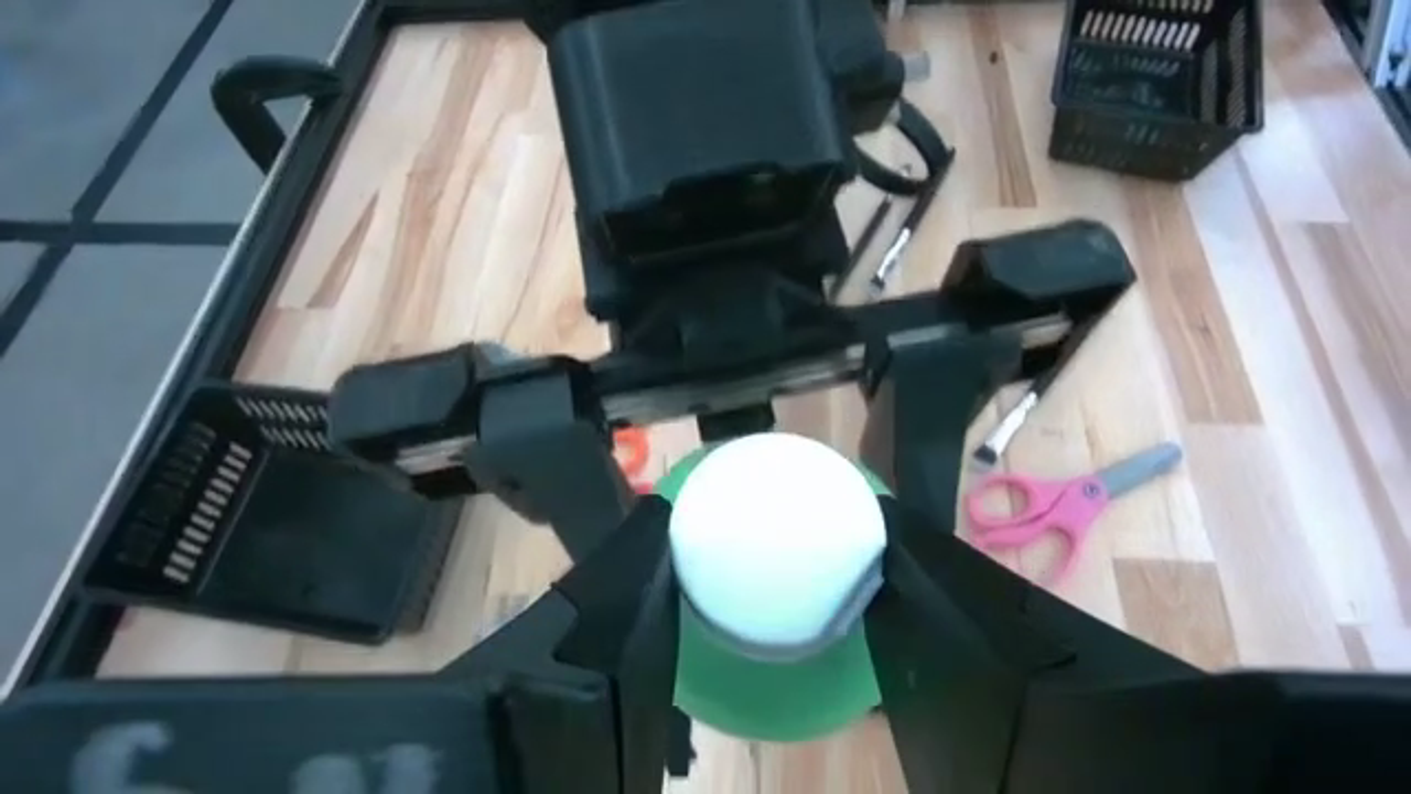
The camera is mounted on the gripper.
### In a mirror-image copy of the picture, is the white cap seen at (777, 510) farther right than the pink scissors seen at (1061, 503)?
yes

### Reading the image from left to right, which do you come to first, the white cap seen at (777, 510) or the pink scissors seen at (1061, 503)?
the white cap

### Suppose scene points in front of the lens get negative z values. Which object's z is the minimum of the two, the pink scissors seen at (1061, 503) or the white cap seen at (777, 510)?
the pink scissors

